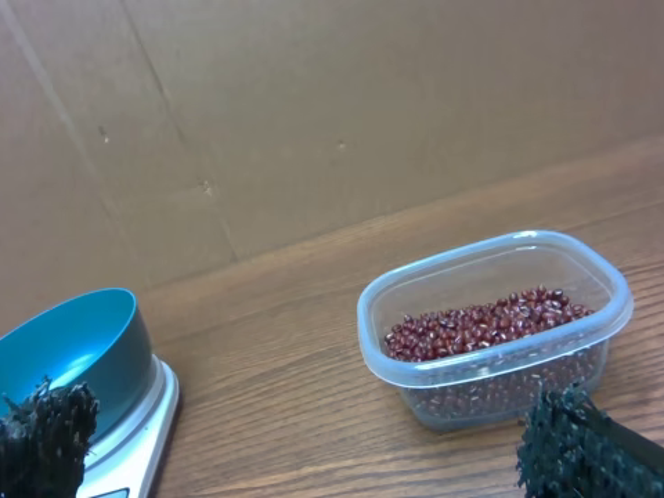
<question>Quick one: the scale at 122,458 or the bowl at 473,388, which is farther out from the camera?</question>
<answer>scale</answer>
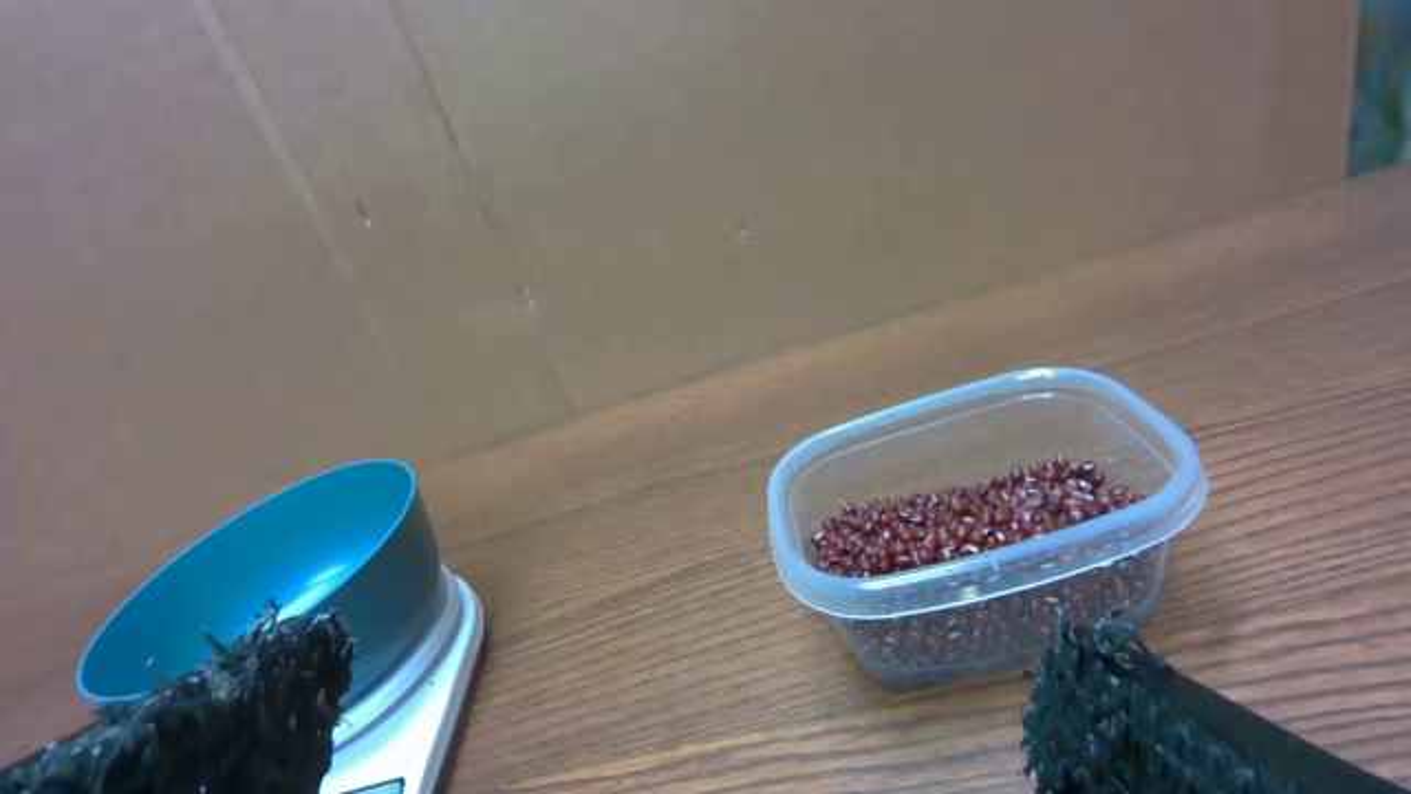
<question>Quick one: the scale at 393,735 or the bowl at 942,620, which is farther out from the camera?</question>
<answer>scale</answer>
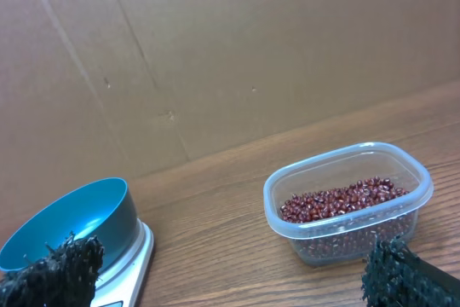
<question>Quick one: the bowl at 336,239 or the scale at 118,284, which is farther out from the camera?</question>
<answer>scale</answer>
